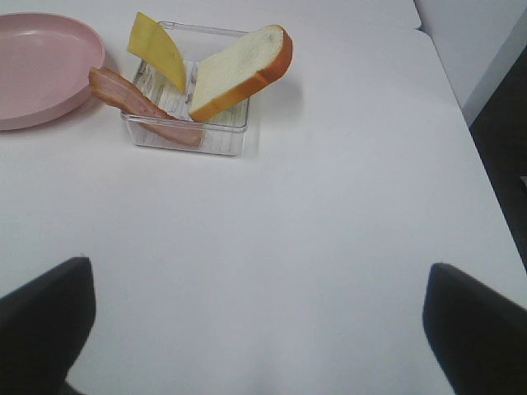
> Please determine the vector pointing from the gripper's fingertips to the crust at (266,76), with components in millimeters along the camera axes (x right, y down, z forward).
(3, -142, 308)
